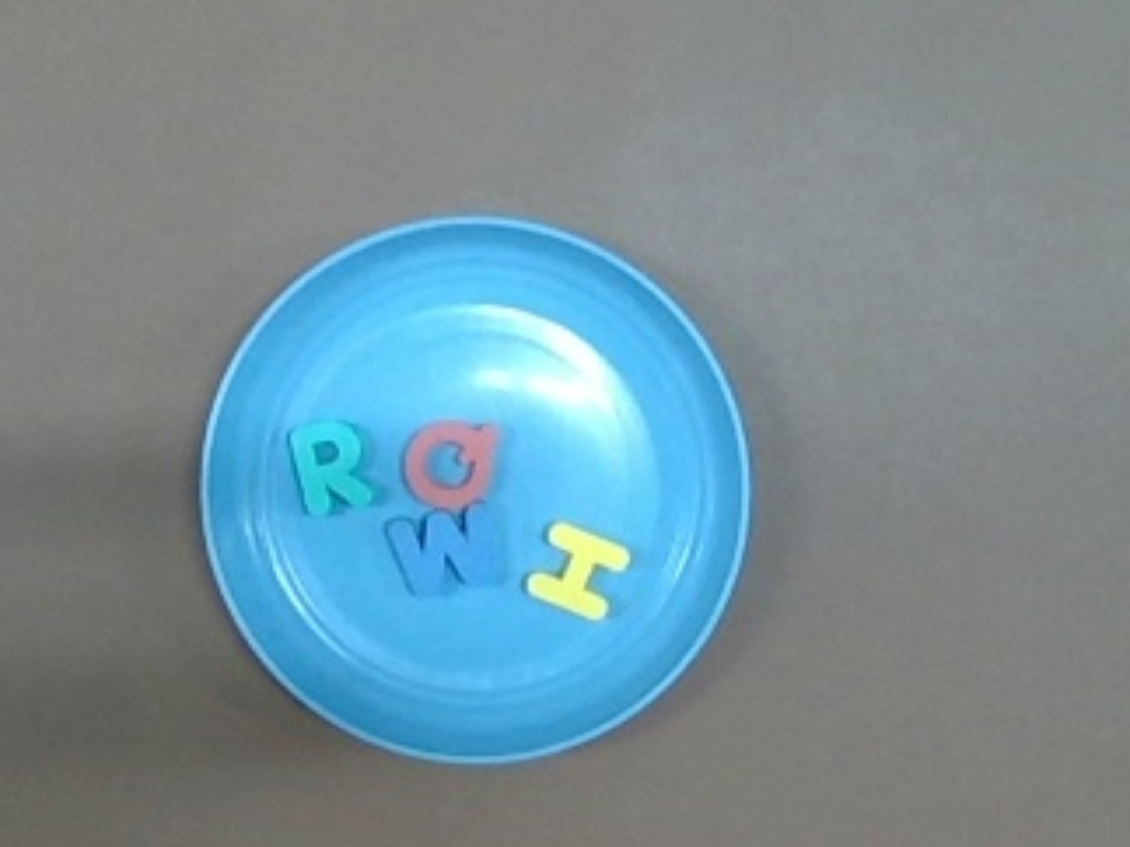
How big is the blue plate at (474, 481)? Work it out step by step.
True size ~ 19.7 cm
Edge pixels: (475, 218), (475, 761)
Apparent size = 761 - 218 = 543 px
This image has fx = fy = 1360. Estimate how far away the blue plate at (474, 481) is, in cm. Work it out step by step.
Depth = focal length * true size / apparent size = 1360 * 19.7 / 543 = 49.3 cm
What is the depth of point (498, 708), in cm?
50.8
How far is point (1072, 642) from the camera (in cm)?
51.1
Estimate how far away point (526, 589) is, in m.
0.505
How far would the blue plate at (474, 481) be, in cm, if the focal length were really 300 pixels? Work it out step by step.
Depth = focal length * true size / apparent size = 300 * 19.7 / 543 = 10.9 cm
